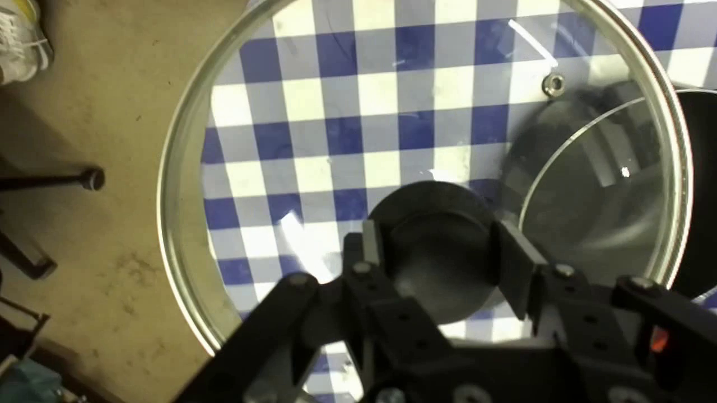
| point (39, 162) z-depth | 133.7 cm |
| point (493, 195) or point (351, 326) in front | point (351, 326) |
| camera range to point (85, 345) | 166.4 cm |
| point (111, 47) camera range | 119.4 cm |
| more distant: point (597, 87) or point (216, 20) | point (216, 20) |
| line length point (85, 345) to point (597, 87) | 196.0 cm |
